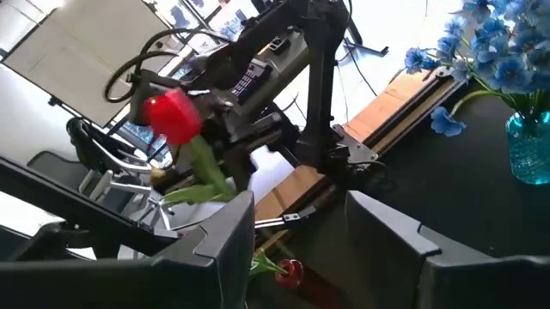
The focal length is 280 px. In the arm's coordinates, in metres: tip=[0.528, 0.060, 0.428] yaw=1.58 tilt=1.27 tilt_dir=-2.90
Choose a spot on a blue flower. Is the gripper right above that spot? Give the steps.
Blue flower: at (445, 125)
Where the gripper would land: below the image
Gap right in the image ≈ 0.081 m
Gap up in the image ≈ 0.176 m
Image right, in the arm's axes = (cos(yaw), sin(yaw)) = (cos(1.58), sin(1.58)) = (-0.009, 1.000)
Image up, in the arm's axes = (-sin(yaw), cos(yaw)) = (-1.000, -0.009)
Move = gap right × image right + gap up × image up = 0.081 × (-0.009, 1.000) + 0.176 × (-1.000, -0.009) = (-0.177, 0.079) m
New position = tip + move = (0.528, 0.060) + (-0.177, 0.079) = (0.351, 0.139) m
Distance to move = √((-0.177)² + 0.079²) = 0.194 m
Lined up (within 0.02 m)? 0.194 ≥ 0.02, so no
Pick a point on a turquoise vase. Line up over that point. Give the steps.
Turquoise vase: at (528, 132)
Where the gripper would land: below the image
Gap right in the image ≈ 0.177 m
Gap up in the image ≈ 0.232 m
Image right, in the arm's axes = (cos(yaw), sin(yaw)) = (cos(1.58), sin(1.58)) = (-0.009, 1.000)
Image up, in the arm's axes = (-sin(yaw), cos(yaw)) = (-1.000, -0.009)
Move = gap right × image right + gap up × image up = 0.177 × (-0.009, 1.000) + 0.232 × (-1.000, -0.009) = (-0.234, 0.175) m
New position = tip + move = (0.528, 0.060) + (-0.234, 0.175) = (0.294, 0.235) m
Distance to move = √((-0.234)² + 0.175²) = 0.292 m
Lined up before moving (within 0.02 m)? 0.292 ≥ 0.02, so no
